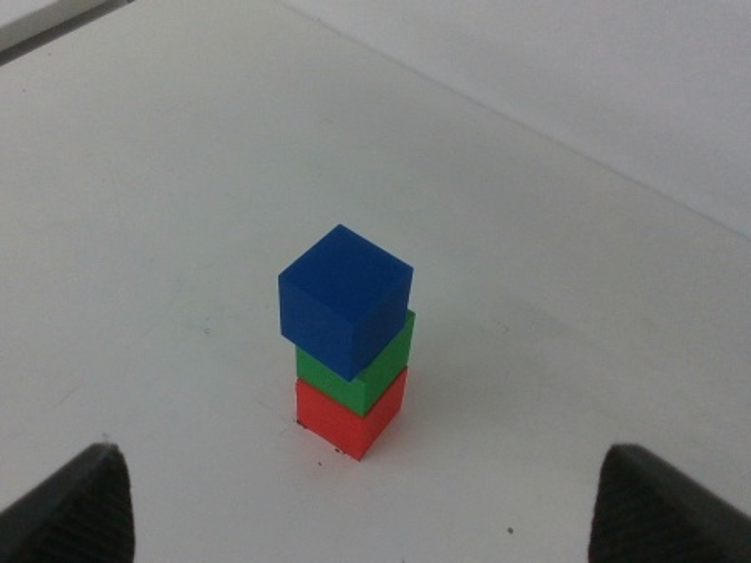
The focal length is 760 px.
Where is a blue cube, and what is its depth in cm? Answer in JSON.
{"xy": [346, 284], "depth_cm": 37.3}
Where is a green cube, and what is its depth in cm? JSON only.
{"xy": [357, 392], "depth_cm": 41.9}
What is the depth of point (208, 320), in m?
0.546
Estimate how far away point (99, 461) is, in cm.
10.7
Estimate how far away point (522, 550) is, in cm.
44.6
